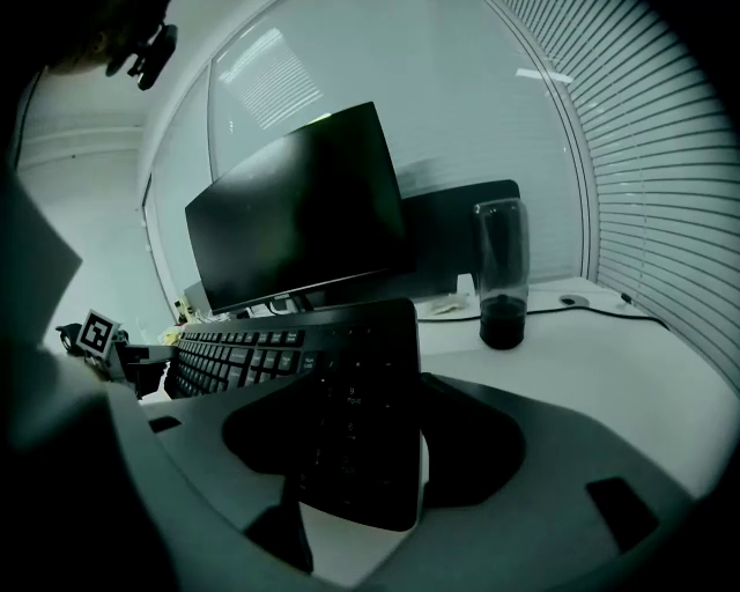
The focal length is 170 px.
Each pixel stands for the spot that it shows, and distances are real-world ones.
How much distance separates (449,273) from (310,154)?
0.40 m

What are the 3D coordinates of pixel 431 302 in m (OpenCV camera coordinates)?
(0.146, 0.028, 0.404)

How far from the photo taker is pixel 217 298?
0.43 m

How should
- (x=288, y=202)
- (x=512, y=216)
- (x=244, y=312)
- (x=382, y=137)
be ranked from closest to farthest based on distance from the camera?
(x=512, y=216), (x=382, y=137), (x=288, y=202), (x=244, y=312)

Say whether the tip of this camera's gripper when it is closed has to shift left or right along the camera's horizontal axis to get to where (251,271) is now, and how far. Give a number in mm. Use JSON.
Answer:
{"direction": "left", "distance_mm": 289}

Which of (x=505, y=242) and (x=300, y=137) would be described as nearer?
(x=505, y=242)

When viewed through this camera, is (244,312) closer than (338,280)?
No

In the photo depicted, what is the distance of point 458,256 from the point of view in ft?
1.22

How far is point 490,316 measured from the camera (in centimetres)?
21.4

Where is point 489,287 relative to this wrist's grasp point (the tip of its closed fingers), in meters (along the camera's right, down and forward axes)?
(0.165, -0.057, 0.100)

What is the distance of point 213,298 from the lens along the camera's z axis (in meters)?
0.43

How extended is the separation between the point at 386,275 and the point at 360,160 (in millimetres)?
231

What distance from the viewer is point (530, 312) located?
0.26 metres

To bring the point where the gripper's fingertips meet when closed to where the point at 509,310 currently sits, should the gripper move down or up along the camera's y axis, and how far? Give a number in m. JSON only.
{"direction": "up", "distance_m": 0.027}

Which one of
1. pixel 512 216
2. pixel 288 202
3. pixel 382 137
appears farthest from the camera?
pixel 288 202

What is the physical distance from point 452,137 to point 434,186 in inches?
5.43

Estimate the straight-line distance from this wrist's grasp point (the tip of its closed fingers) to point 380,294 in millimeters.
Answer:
369

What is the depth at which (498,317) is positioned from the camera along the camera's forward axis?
204 millimetres

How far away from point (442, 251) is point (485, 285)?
187 millimetres

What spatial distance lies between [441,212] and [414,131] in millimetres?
234

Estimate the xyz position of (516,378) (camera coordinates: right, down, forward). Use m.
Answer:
(0.176, 0.107, 0.162)

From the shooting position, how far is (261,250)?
0.36 m

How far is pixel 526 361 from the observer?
176mm

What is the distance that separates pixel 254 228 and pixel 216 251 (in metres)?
0.16

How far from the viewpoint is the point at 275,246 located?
0.36 meters

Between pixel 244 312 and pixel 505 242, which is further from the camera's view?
pixel 244 312

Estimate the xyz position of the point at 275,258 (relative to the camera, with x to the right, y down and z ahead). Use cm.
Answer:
(-21.6, -7.3, 36.4)
